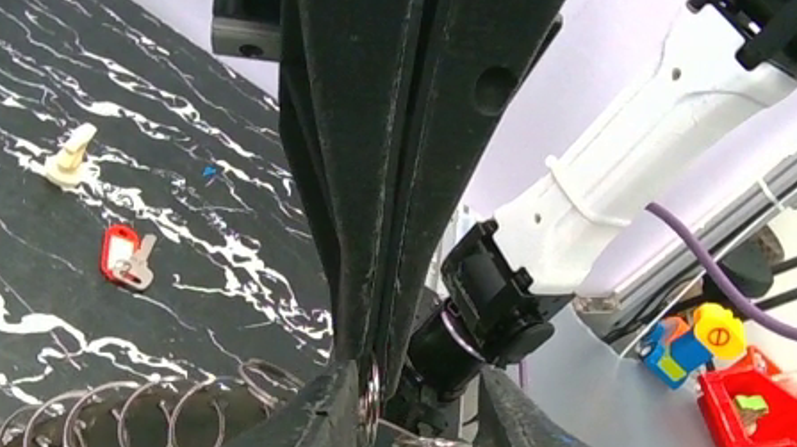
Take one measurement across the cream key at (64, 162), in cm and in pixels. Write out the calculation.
Physical size ≈ 4.1 cm
Endpoints: (58, 186), (75, 128)
Apparent size = √((75 - 58)² + (186 - 128)²) = 60 px
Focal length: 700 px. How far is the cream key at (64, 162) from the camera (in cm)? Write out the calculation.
Distance from the camera = focal length × physical size / apparent size = 700 × 4.1 / 60 = 47.8 cm
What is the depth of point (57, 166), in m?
0.455
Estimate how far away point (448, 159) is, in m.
0.139
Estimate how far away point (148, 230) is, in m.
0.486
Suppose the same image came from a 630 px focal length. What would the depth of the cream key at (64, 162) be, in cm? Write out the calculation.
Distance from the camera = focal length × physical size / apparent size = 630 × 4.1 / 60 = 43.0 cm
